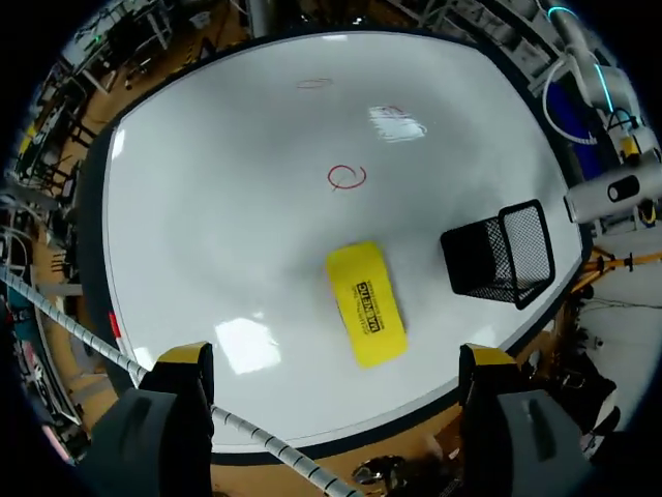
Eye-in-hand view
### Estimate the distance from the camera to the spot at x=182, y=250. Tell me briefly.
Close to 196 mm.

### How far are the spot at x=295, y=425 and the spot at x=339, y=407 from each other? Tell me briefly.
Estimated: 58 mm.

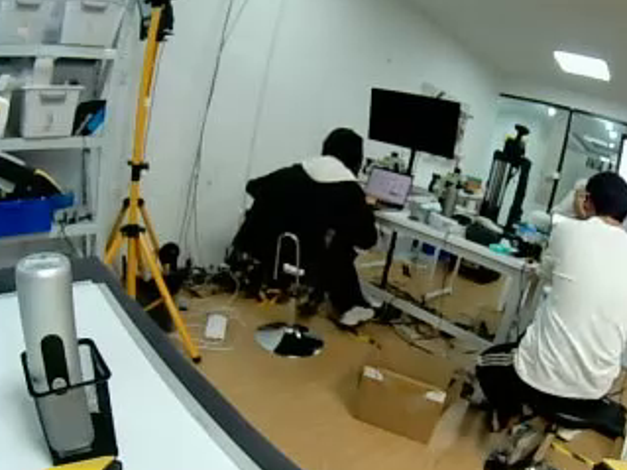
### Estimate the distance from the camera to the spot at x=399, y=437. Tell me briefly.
Close to 1539 mm.

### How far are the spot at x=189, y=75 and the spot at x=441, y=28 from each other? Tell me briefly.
Estimated: 3017 mm.

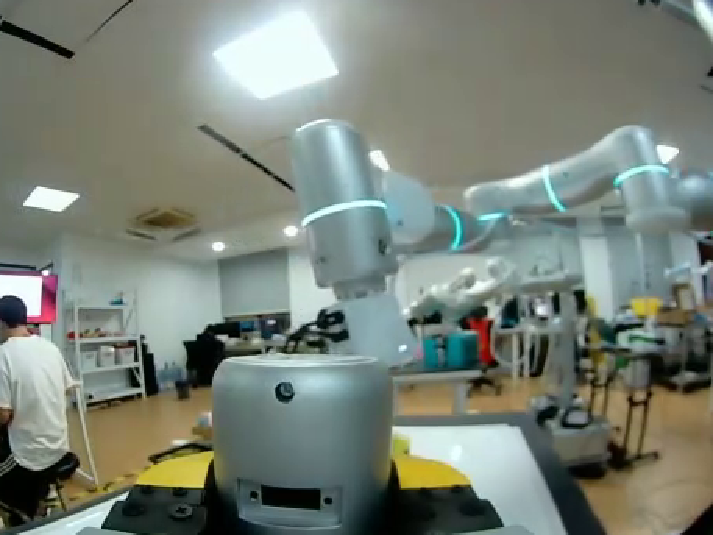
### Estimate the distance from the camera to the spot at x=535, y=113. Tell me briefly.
Close to 2379 mm.

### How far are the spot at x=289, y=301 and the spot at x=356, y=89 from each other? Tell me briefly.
Estimated: 4052 mm.

